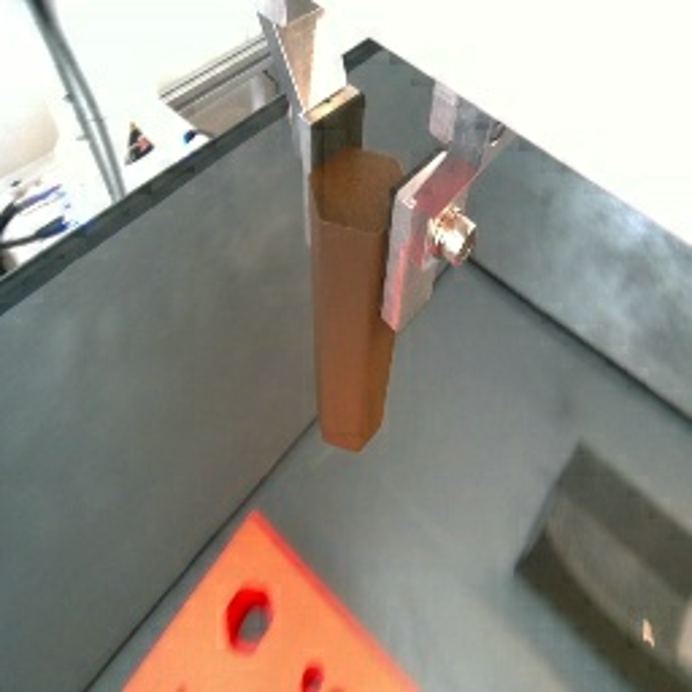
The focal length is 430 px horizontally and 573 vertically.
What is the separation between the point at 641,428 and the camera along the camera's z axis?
0.438 m

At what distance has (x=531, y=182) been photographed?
51.1 centimetres

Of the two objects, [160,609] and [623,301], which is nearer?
[160,609]

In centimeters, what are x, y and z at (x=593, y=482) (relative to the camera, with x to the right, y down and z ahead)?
(23.4, 9.2, 38.4)

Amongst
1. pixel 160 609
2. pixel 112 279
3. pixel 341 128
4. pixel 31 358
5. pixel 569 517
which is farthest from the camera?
pixel 569 517

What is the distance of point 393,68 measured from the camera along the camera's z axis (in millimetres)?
489

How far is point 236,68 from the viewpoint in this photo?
84.7cm

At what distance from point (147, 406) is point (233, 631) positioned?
0.152m

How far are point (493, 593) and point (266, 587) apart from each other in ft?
0.640

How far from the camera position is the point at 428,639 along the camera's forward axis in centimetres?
34.7

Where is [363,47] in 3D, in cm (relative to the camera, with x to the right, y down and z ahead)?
(3.2, -27.7, 51.4)

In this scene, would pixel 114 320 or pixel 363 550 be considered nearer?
pixel 114 320

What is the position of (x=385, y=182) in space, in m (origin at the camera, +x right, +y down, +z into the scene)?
(0.015, -0.039, 0.131)

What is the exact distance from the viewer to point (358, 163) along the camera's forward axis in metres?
0.135

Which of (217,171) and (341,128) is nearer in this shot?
(341,128)

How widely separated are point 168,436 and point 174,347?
0.188ft

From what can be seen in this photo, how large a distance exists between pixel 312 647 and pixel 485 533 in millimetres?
180

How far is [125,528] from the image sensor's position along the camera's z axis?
34.2 cm

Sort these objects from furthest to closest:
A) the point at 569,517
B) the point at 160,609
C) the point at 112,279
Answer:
the point at 569,517 > the point at 160,609 > the point at 112,279

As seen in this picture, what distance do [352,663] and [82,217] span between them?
459 millimetres

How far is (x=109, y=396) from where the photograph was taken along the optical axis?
0.334 m

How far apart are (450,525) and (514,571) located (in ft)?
0.201

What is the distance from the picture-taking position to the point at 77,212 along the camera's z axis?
1.600ft
